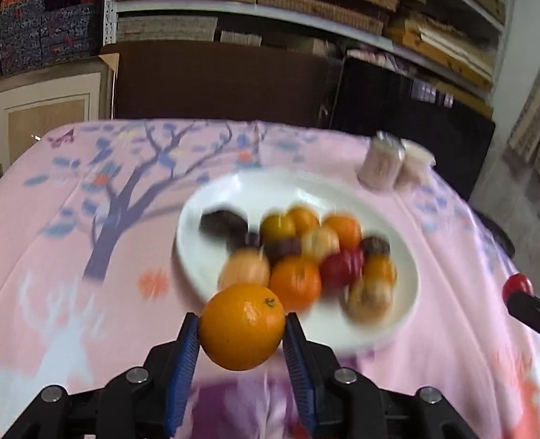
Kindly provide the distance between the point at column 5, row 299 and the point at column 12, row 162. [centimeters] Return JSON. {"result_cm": 116.9}
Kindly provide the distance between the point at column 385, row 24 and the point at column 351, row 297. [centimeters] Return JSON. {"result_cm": 134.0}
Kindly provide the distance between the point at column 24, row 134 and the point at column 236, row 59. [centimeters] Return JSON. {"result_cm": 93.1}
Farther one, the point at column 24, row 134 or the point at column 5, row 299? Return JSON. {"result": "point at column 24, row 134"}
